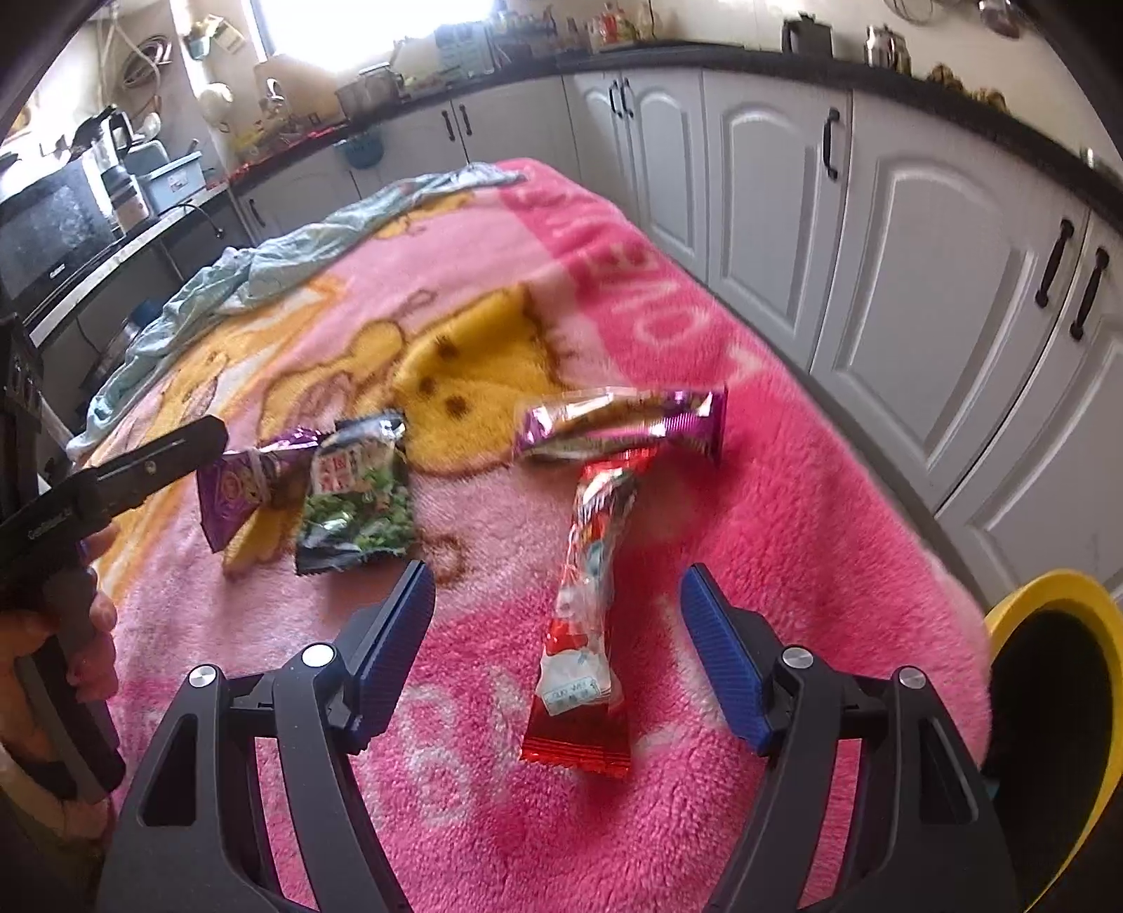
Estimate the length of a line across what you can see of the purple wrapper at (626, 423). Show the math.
True size ≈ 8.3 cm
Endpoints: (516, 421), (723, 425)
Apparent size = √((723 − 516)² + (425 − 421)²) = 207 px
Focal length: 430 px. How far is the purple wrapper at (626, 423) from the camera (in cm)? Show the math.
Distance = focal length × true size / apparent size = 430 × 8.3 / 207 = 17.2 cm
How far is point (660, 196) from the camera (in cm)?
105.0
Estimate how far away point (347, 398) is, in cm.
22.9
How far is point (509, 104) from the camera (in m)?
1.153
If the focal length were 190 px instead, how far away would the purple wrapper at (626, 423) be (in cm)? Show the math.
Distance = focal length × true size / apparent size = 190 × 8.3 / 207 = 7.6 cm
